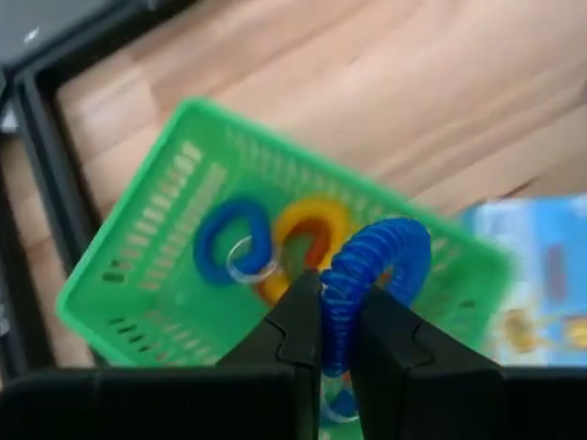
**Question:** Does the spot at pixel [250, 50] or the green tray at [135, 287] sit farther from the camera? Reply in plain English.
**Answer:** Farther: the spot at pixel [250, 50]

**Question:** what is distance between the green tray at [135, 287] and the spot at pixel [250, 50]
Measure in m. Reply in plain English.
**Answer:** The distance is about 0.155 meters.

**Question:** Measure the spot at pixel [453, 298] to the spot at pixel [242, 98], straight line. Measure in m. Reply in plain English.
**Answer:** The distance is about 0.161 meters.

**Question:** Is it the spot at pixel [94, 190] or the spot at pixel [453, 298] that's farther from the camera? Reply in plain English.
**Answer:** Looks like the spot at pixel [94, 190].

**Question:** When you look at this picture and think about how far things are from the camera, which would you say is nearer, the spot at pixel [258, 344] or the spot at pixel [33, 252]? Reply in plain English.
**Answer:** The spot at pixel [258, 344] is closest.

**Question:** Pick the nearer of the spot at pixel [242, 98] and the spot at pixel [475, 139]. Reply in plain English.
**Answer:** That's the spot at pixel [475, 139].

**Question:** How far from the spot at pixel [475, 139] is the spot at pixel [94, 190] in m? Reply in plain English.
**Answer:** That's roughly 0.222 meters.

